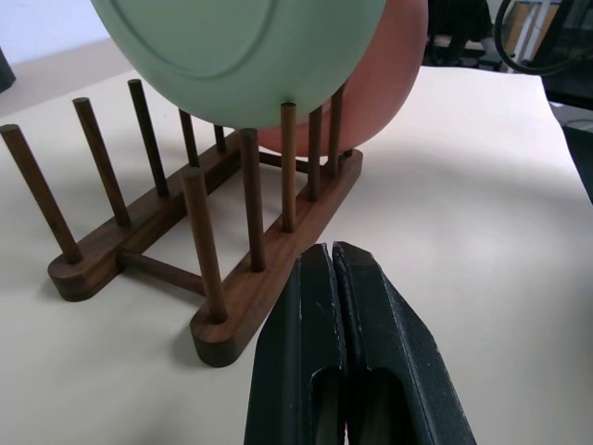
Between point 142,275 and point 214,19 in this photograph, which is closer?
point 214,19

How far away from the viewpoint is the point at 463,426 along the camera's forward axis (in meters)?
0.054

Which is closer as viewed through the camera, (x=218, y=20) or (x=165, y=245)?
(x=218, y=20)

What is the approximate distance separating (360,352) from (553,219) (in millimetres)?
281

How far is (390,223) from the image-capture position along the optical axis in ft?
0.860

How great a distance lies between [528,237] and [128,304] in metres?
0.261

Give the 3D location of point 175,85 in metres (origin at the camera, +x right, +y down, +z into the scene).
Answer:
(-0.066, -0.077, 0.202)

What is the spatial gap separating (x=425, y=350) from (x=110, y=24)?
229 millimetres

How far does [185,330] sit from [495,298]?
0.170 metres

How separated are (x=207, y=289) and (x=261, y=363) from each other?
3.79 inches

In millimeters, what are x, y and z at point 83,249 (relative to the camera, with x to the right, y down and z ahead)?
(-121, 15, 208)

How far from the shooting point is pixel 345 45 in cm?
16.2

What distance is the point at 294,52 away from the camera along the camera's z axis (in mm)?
161

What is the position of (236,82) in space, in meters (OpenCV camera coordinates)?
(-0.029, -0.070, 0.181)

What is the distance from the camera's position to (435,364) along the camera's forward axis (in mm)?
62

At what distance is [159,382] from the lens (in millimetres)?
162

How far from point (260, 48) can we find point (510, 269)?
0.194 m

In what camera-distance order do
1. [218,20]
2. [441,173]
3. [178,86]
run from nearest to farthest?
1. [218,20]
2. [178,86]
3. [441,173]

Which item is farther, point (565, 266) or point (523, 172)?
point (523, 172)

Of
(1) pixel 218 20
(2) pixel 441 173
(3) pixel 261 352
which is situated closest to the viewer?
(3) pixel 261 352

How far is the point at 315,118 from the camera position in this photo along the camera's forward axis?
21.4 centimetres

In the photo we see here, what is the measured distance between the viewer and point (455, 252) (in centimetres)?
23.7

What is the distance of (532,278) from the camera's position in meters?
0.221
